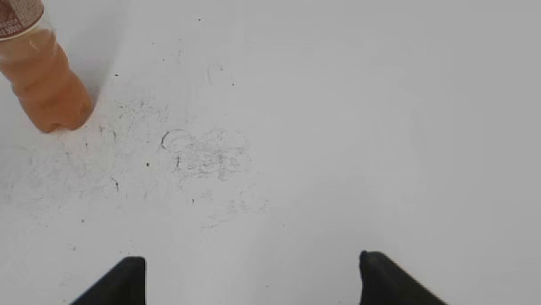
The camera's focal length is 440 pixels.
Q: how far left-right is the bottle at pixel (13,27) relative to the hand
No need to be exact. Reply in plain English.
A: Estimate: 18 cm to the left.
